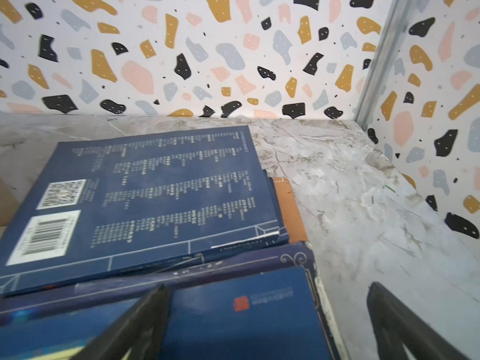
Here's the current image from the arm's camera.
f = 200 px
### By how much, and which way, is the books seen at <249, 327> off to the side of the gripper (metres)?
left: 0.009

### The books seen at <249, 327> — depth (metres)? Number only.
0.093

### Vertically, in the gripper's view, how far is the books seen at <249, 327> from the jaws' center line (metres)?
down: 0.011

